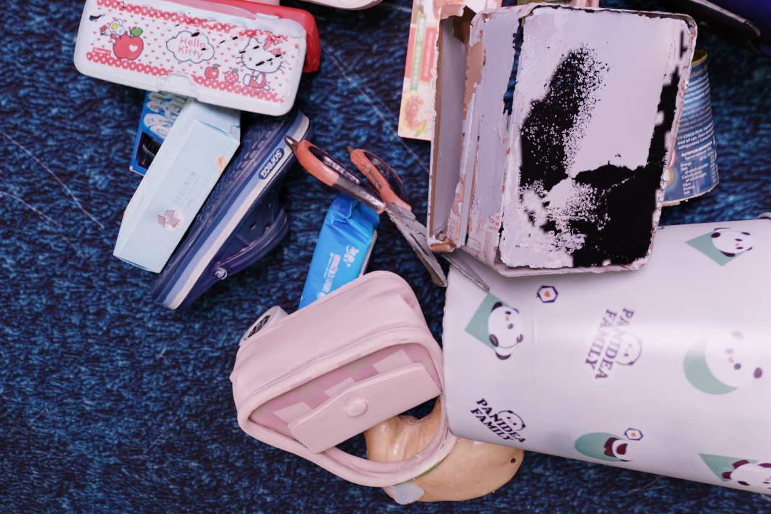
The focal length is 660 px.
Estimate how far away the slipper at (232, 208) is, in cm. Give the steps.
Edge pixels: (294, 107), (177, 308)
True span across the line of sight ≈ 23.3 cm
Span in pixels = sqrt((294 - 177)^2 + (308 - 107)^2) = 233 px
Depth = focal length * true span / span in pixels = 660 * 23.3 / 233 = 66.0 cm
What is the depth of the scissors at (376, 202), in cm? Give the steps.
Edge pixels: (285, 138), (488, 288)
True span across the line of sight ≈ 21.8 cm
Span in pixels = sqrt((488 - 285)^2 + (288 - 138)^2) = 252 px
Depth = focal length * true span / span in pixels = 660 * 21.8 / 252 = 57.1 cm
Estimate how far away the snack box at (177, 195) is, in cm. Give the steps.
Edge pixels: (221, 107), (132, 264)
True span across the line of sight ≈ 17.4 cm
Span in pixels = sqrt((221 - 132)^2 + (264 - 107)^2) = 180 px
Depth = focal length * true span / span in pixels = 660 * 17.4 / 180 = 63.8 cm
